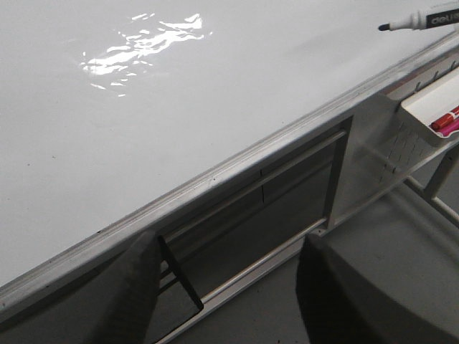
Input: Compute the up-down displacement of the marker seen at [440, 14] from the gripper's pointing axis in the gripper's frame.
a: up 78 millimeters b: down 78 millimeters
Output: a
Input: How far in front of the tool tip does the marker seen at [440, 14] sit along the gripper's axis, ignoring sideways offset?
a: 79 millimeters b: 158 millimeters c: 319 millimeters d: 642 millimeters
Output: b
Input: Can you confirm the marker seen at [440, 14] lies to the right of the end effector?
a: Yes b: No
Output: a
